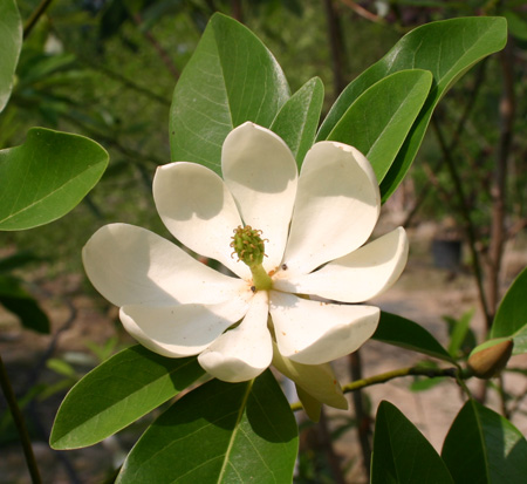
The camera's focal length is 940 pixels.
the white magnolia flower real width:
8.0 cm
the green pistil cone major axis length:
1.8 cm
gripper opening for the green pistil cone:
0.7 cm
the white petal at (151,270) size along longest axis:
4.4 cm
